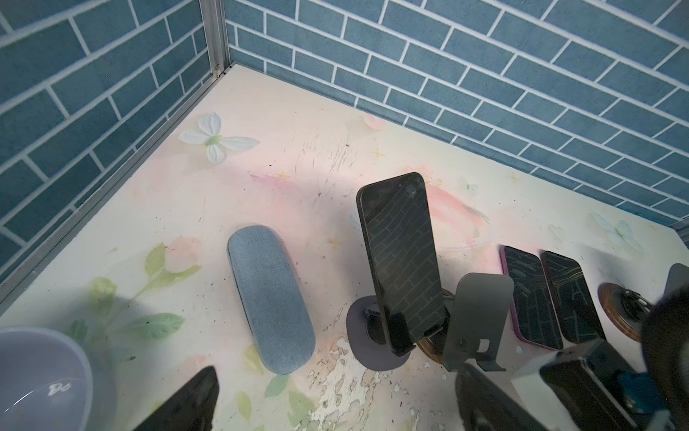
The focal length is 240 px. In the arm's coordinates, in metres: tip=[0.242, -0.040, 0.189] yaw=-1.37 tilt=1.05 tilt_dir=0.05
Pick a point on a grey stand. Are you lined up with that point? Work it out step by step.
Grey stand: pixel (484, 291)
Where the gripper would land if lowered straight down: (286, 393)
Gap right in the image ≈ 0.190 m
Gap up in the image ≈ 0.082 m
Image right, in the arm's axes = (cos(yaw), sin(yaw)) = (cos(-1.37), sin(-1.37)) = (0.199, -0.980)
Image up, in the arm's axes = (-sin(yaw), cos(yaw)) = (0.980, 0.199)
Move = gap right × image right + gap up × image up = 0.190 × (0.199, -0.980) + 0.082 × (0.980, 0.199) = (0.118, -0.170) m
New position = tip + move = (0.242, -0.040) + (0.118, -0.170) = (0.360, -0.210) m
Distance to move = √(0.118² + (-0.170)²) = 0.207 m
Lined up (within 0.02 m)? 0.207 ≥ 0.02, so no
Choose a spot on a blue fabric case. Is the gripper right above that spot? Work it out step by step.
Blue fabric case: pixel (273, 304)
Where the gripper would land if lowered straight down: (286, 393)
Gap right in the image ≈ -0.024 m
Gap up in the image ≈ 0.074 m
Image right, in the arm's axes = (cos(yaw), sin(yaw)) = (cos(-1.37), sin(-1.37)) = (0.199, -0.980)
Image up, in the arm's axes = (-sin(yaw), cos(yaw)) = (0.980, 0.199)
Move = gap right × image right + gap up × image up = -0.024 × (0.199, -0.980) + 0.074 × (0.980, 0.199) = (0.068, 0.038) m
New position = tip + move = (0.242, -0.040) + (0.068, 0.038) = (0.310, -0.002) m
Distance to move = √(0.068² + 0.038²) = 0.078 m
Lined up (within 0.02 m)? 0.078 ≥ 0.02, so no
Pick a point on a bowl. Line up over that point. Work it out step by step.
Bowl: pixel (56, 383)
Where the gripper would land if lowered straight down: (286, 393)
Gap right in the image ≈ -0.193 m
Gap up in the image ≈ 0.008 m
Image right, in the arm's axes = (cos(yaw), sin(yaw)) = (cos(-1.37), sin(-1.37)) = (0.199, -0.980)
Image up, in the arm's axes = (-sin(yaw), cos(yaw)) = (0.980, 0.199)
Move = gap right × image right + gap up × image up = -0.193 × (0.199, -0.980) + 0.008 × (0.980, 0.199) = (-0.031, 0.191) m
New position = tip + move = (0.242, -0.040) + (-0.031, 0.191) = (0.211, 0.151) m
Distance to move = √((-0.031)² + 0.191²) = 0.193 m
Lined up to begin with (within 0.02 m)? 0.193 ≥ 0.02, so no
